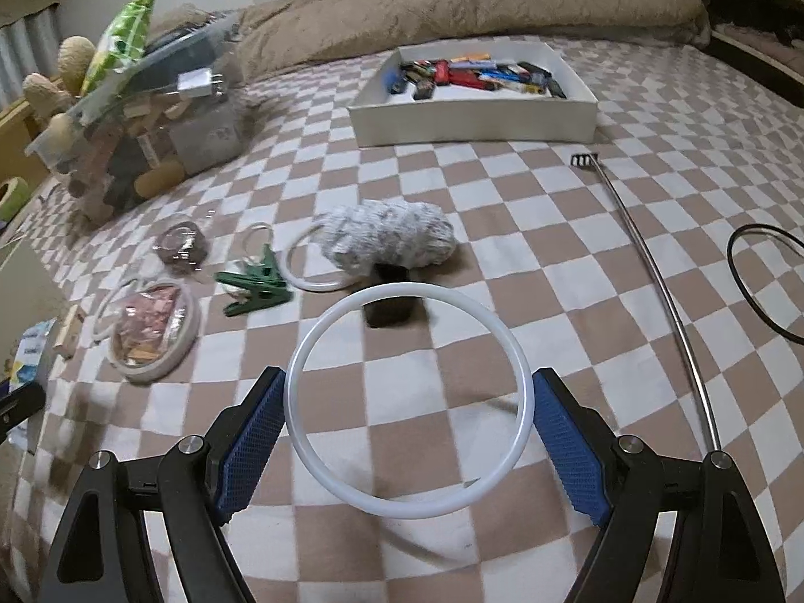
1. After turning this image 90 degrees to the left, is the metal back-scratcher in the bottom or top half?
Top
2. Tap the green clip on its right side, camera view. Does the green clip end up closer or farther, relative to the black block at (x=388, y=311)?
Farther
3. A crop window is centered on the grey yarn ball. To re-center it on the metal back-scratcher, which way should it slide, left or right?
Right
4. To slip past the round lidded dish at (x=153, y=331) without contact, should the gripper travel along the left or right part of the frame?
Right
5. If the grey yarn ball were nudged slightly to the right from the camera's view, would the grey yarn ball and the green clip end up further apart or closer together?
Further apart
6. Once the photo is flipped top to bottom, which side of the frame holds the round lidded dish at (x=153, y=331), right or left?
Left
